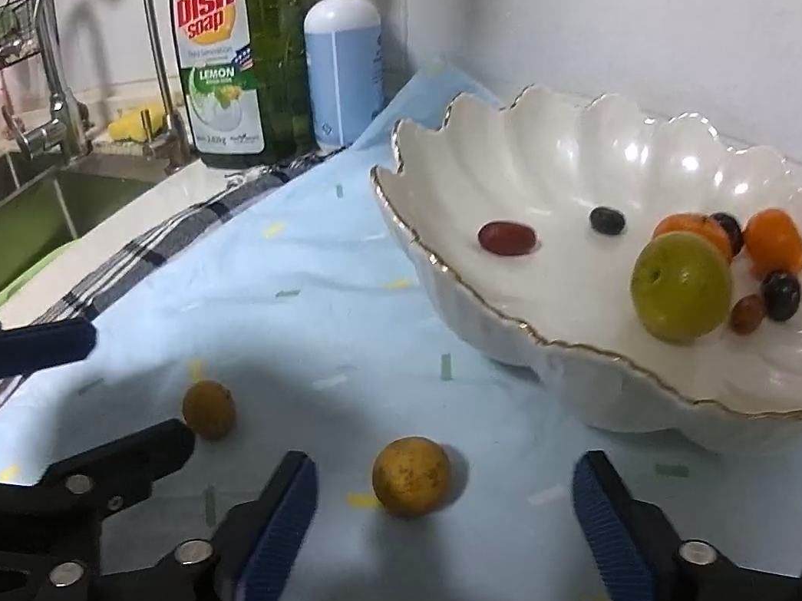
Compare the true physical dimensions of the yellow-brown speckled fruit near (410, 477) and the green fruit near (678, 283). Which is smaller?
The yellow-brown speckled fruit

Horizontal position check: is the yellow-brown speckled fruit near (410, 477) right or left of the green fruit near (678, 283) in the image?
Left

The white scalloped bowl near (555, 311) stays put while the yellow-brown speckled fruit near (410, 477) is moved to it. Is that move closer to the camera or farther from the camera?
Farther

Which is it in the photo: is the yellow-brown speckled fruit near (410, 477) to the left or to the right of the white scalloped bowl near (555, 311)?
Left

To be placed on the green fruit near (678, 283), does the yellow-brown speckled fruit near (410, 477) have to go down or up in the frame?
Up

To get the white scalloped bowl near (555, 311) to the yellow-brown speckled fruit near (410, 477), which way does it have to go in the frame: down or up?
Down

